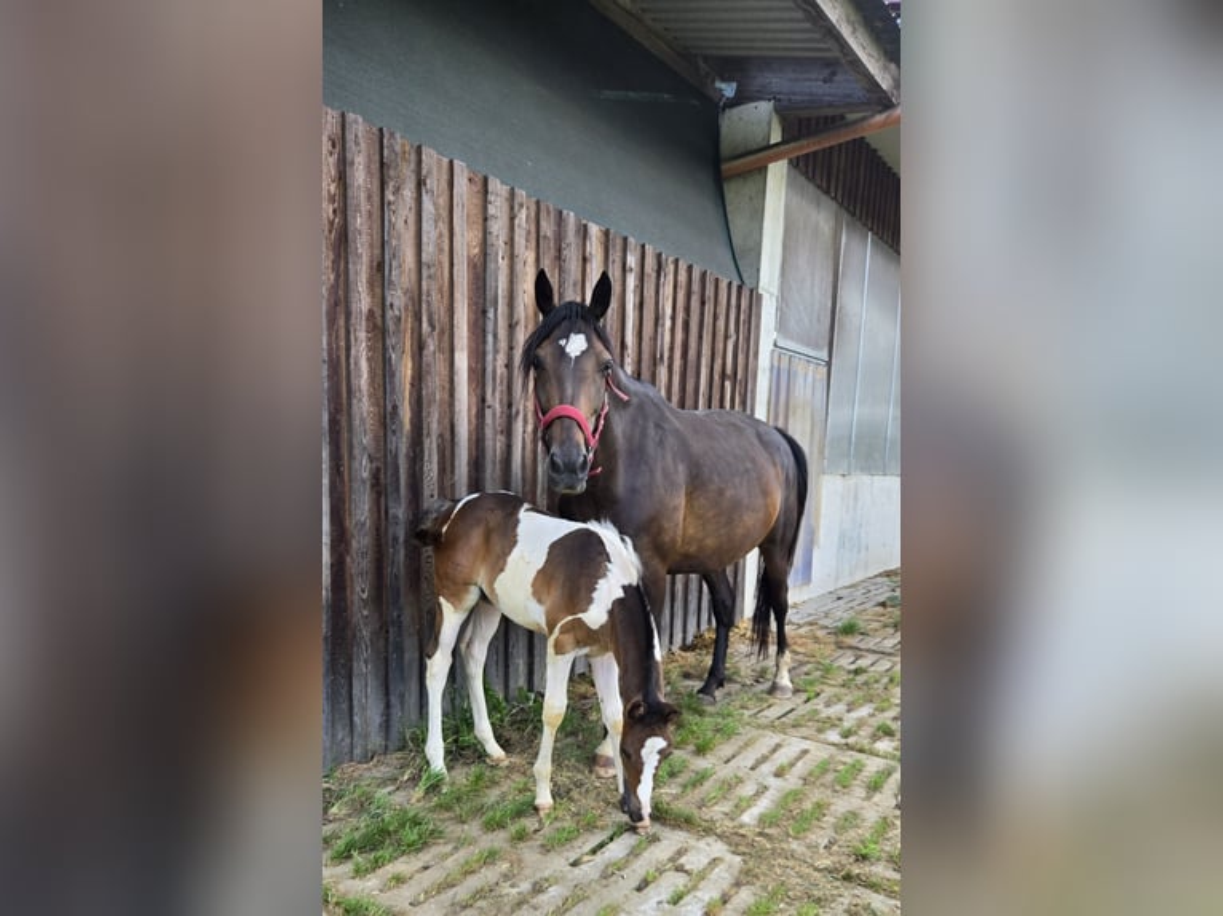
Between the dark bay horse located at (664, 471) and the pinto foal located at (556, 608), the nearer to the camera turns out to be the pinto foal.
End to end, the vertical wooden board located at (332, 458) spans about 2.34 m.
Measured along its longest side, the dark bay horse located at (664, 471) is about 2.08 m.
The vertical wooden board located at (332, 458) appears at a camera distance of 2.92 m.
